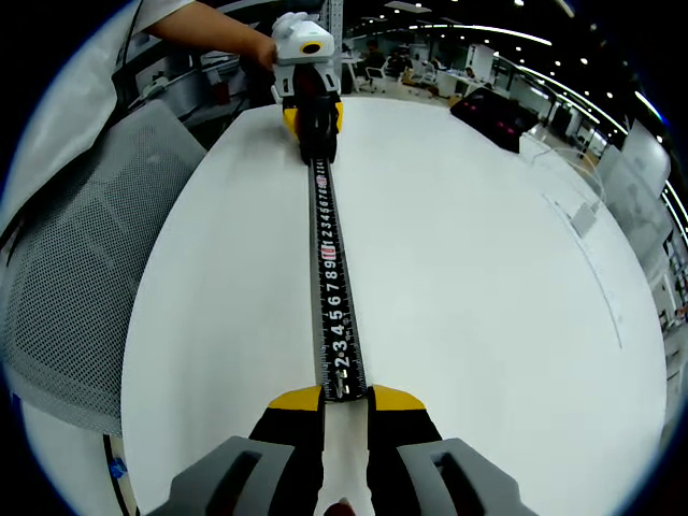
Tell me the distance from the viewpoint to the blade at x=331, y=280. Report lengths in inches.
It's roughly 6.3 inches from the lens.

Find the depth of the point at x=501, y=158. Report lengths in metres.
Estimated at 0.314 metres.

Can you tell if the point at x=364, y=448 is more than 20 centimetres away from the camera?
no

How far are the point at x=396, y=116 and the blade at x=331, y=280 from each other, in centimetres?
About 42.9 centimetres, straight-line.

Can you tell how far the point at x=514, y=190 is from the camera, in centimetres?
Close to 24.8 centimetres.

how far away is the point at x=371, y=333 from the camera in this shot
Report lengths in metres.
About 0.142 metres.

